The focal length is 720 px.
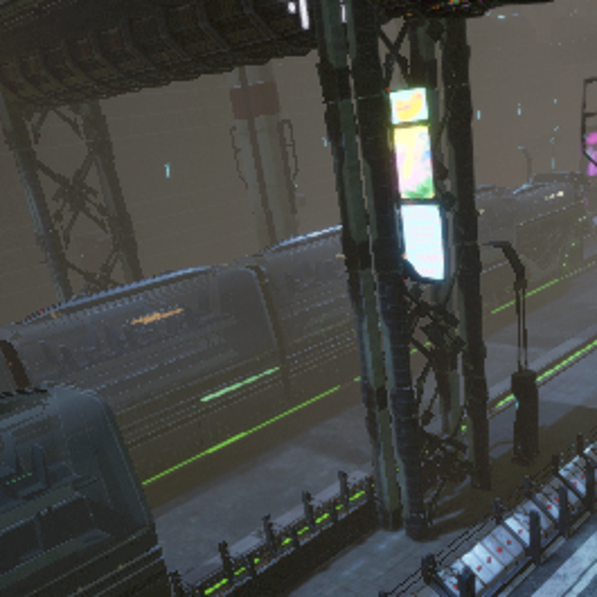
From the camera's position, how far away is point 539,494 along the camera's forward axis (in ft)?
49.3

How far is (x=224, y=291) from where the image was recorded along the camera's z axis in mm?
25442

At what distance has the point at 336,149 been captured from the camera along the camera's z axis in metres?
14.3

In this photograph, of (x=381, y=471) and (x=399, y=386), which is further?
(x=381, y=471)

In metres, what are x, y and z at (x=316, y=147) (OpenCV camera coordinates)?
(1.41, -9.10, 49.73)

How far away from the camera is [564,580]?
13021mm

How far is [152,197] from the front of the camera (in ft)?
138

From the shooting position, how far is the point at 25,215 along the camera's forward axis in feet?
122

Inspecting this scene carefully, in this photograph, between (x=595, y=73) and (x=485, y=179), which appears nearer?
(x=485, y=179)

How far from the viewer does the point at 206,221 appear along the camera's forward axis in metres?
43.9

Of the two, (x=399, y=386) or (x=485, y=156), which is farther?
(x=485, y=156)

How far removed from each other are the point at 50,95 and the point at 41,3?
2.41 m

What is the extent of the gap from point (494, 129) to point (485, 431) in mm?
51480

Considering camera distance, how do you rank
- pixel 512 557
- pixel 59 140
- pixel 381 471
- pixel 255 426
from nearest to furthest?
pixel 512 557 < pixel 381 471 < pixel 255 426 < pixel 59 140

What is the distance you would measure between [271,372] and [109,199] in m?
7.88

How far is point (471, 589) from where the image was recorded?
1191cm

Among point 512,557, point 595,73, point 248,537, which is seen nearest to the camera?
point 512,557

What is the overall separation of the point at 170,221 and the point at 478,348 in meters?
28.8

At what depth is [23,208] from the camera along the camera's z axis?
37157 millimetres

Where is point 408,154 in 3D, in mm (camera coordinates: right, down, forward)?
(1958, -2335, 13117)

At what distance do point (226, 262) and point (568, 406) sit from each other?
27602 millimetres

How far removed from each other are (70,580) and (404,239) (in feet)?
28.1

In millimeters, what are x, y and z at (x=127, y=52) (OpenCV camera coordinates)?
(-3680, -5149, 17989)
